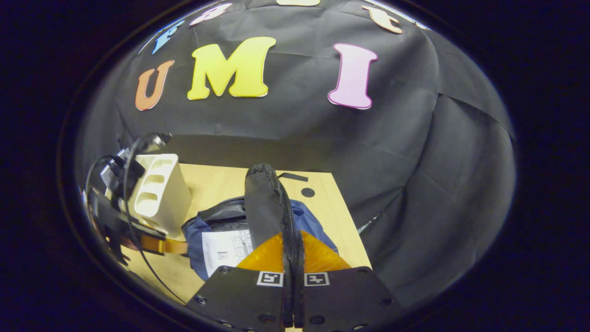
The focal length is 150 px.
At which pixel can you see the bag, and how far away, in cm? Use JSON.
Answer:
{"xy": [197, 230], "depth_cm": 36.8}

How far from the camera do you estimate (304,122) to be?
55.1 cm

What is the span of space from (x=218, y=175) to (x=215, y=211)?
0.298 m

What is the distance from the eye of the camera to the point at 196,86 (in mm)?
418

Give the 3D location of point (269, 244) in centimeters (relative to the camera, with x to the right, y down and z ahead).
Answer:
(-1.8, 5.8, 11.2)

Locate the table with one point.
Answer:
(318, 216)

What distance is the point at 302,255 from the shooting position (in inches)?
3.84

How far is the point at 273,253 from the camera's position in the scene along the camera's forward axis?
0.323ft

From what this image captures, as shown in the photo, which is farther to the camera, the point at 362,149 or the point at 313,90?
the point at 362,149

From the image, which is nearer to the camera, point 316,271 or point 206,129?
point 316,271

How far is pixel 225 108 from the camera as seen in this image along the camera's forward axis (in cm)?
50.6

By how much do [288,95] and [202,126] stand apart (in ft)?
1.303

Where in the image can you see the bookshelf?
(159, 193)

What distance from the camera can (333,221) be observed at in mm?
527

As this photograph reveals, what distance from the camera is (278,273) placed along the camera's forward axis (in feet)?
0.228

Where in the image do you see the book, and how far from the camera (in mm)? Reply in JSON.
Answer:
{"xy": [226, 249], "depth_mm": 349}

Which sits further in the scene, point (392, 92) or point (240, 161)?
point (240, 161)

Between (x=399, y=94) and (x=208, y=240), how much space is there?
934mm

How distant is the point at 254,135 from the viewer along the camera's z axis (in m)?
0.587

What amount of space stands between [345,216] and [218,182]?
563 mm

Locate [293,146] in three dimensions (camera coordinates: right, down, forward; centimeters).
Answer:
(0.7, -16.4, 63.4)
